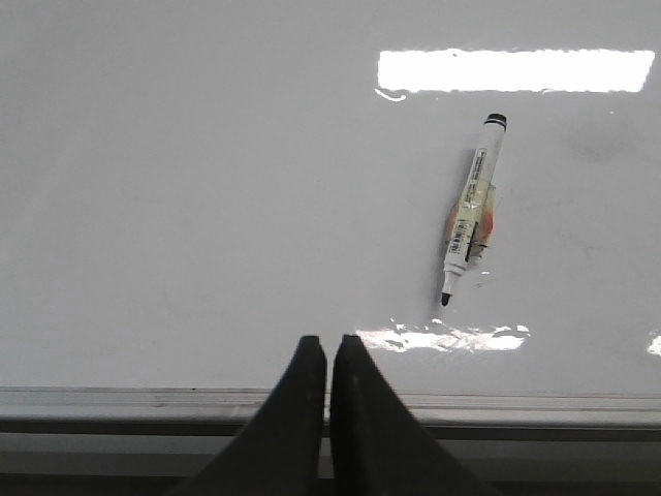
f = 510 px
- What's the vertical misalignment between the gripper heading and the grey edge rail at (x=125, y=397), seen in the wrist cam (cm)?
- 13.6 centimetres down
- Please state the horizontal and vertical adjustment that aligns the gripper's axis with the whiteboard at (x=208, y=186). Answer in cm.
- 8.3 centimetres to the left, 2.7 centimetres down
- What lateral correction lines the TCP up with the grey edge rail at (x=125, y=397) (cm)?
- 12.4 centimetres to the left
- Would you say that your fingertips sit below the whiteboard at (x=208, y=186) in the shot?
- yes
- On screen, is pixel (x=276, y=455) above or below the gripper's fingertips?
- below
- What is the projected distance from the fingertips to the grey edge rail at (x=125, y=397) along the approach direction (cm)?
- ~16.4 centimetres
